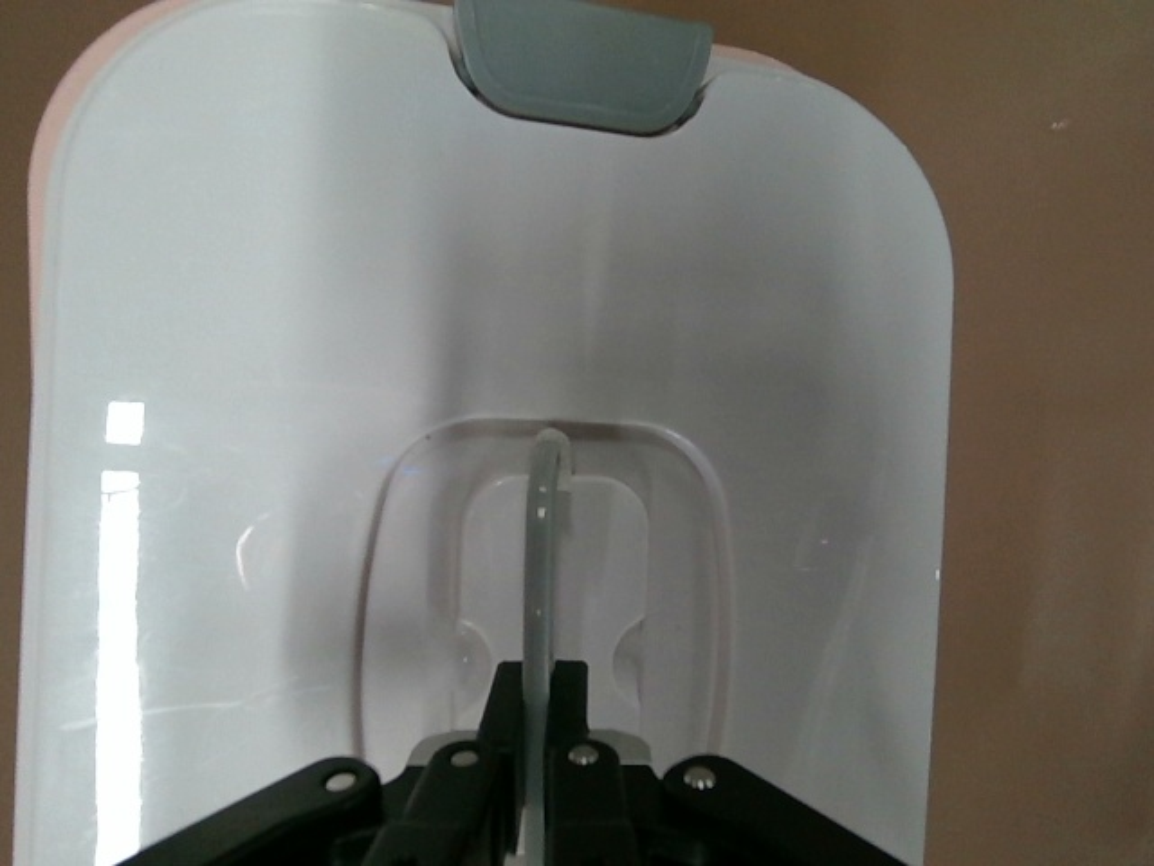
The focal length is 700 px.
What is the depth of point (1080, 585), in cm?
39.1
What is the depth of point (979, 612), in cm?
37.4
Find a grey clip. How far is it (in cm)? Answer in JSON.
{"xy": [559, 62], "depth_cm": 19.3}
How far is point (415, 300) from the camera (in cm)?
20.1
